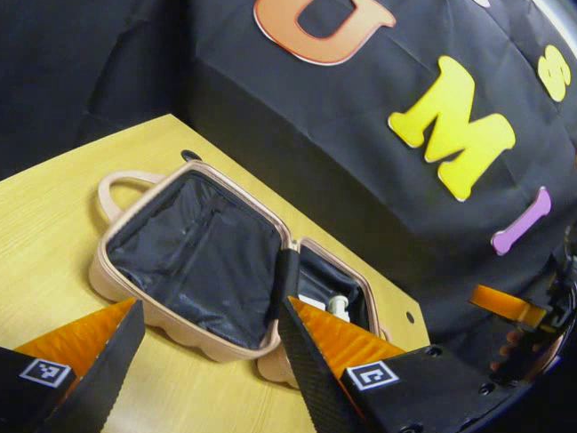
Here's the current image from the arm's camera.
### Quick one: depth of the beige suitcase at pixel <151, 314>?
about 21.1 centimetres

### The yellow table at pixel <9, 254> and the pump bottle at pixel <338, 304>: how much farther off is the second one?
about 32.9 centimetres

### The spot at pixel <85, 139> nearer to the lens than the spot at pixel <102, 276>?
no

